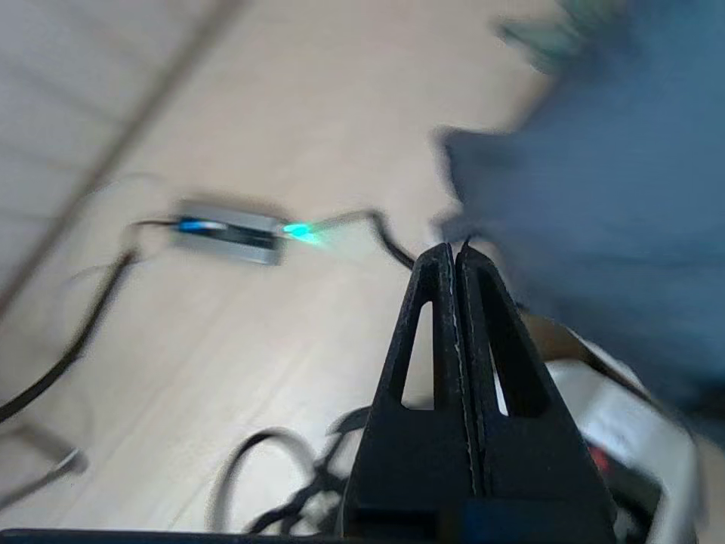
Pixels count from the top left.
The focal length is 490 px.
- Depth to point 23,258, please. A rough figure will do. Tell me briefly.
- Close to 124 cm.
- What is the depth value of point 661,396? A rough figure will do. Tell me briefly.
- 58 cm or so.
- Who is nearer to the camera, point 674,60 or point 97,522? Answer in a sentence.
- I'd say point 674,60.
